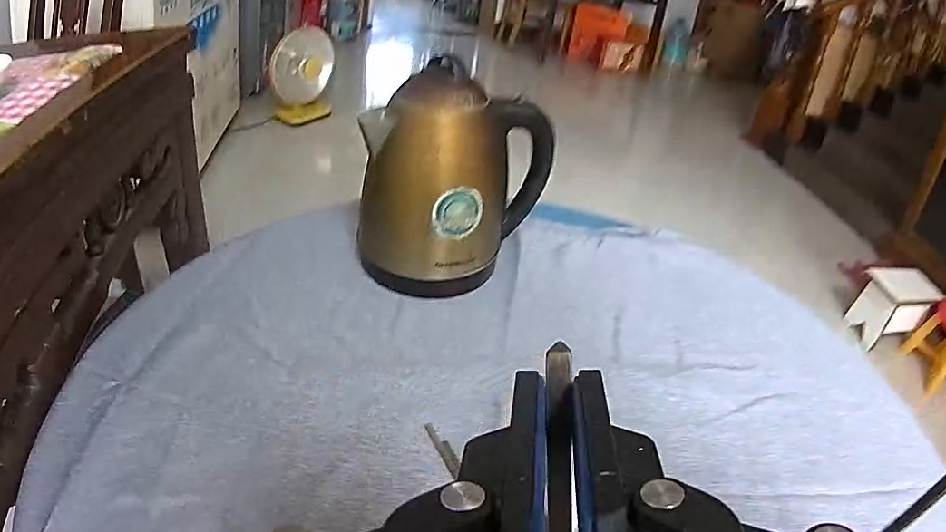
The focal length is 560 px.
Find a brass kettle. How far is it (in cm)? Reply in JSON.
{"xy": [436, 217], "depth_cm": 54.0}
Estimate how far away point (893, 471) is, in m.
0.459
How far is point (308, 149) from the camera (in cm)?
216.6
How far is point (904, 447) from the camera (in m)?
0.489
